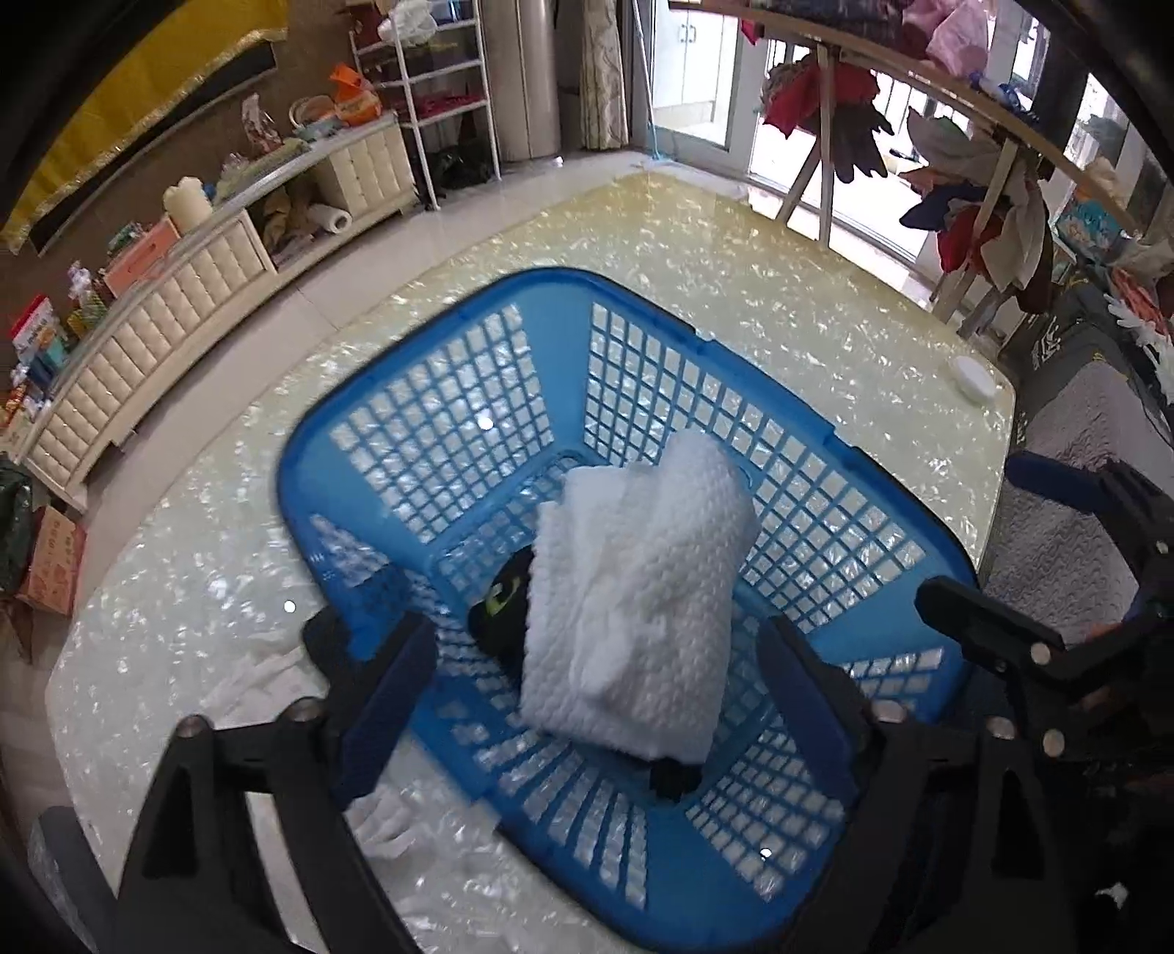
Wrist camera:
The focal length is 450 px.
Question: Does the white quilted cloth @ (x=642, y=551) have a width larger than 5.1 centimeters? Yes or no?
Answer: yes

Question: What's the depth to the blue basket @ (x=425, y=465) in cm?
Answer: roughly 22.3 centimeters

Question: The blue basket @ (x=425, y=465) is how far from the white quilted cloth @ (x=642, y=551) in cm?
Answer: roughly 12.5 centimeters

